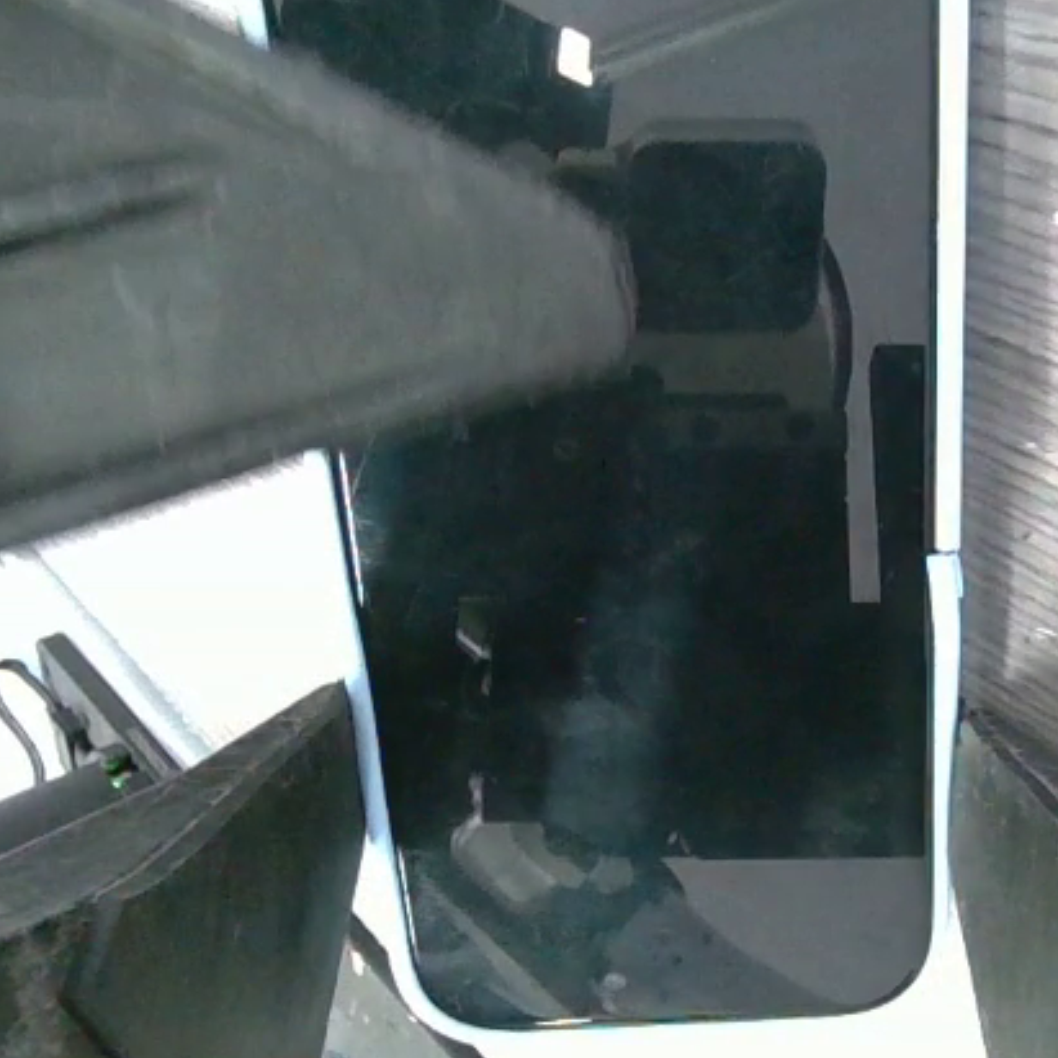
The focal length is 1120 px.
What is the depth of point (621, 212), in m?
0.12
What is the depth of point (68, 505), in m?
0.09
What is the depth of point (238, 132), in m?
0.09
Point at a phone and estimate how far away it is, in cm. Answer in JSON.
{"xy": [655, 547], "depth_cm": 12.8}
